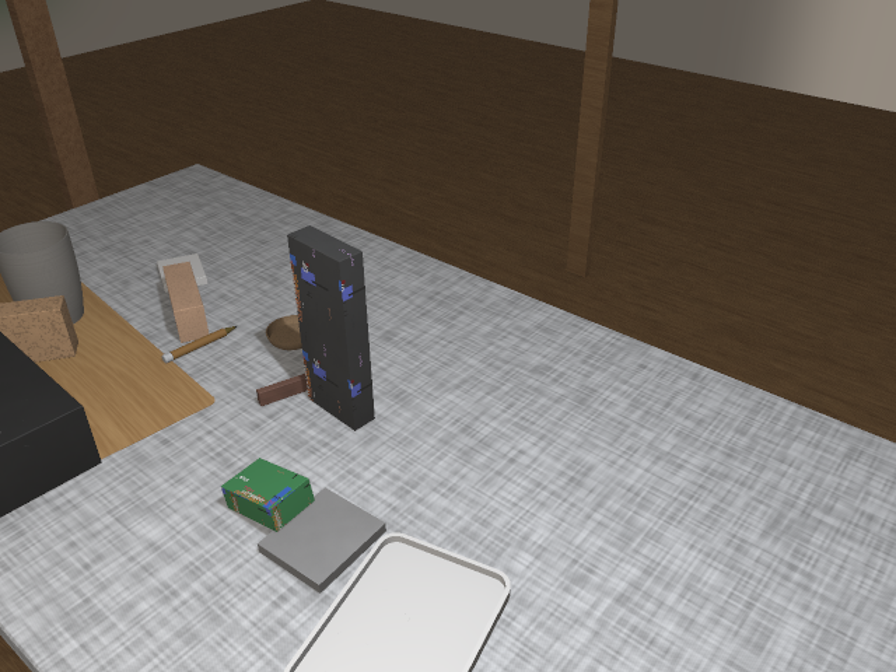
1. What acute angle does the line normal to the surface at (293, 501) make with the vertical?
about 79 deg
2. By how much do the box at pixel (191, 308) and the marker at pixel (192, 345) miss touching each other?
about 0.6 centimeters
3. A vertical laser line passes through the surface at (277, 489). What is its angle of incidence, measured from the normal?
about 10 deg
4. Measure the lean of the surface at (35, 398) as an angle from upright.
about 90 deg
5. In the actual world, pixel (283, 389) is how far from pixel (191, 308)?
about 18.0 centimeters
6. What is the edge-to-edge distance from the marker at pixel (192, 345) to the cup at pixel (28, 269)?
about 16.0 centimeters
